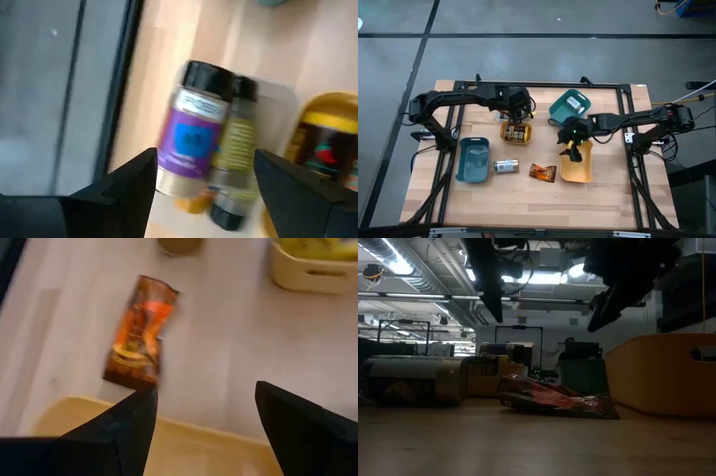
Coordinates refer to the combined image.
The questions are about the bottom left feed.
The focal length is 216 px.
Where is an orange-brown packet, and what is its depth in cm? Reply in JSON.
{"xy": [139, 331], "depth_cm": 23.3}
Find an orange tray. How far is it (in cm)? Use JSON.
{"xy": [192, 437], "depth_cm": 21.6}
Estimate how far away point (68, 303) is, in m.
0.289
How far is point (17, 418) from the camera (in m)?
0.255
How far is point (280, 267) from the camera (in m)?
0.214
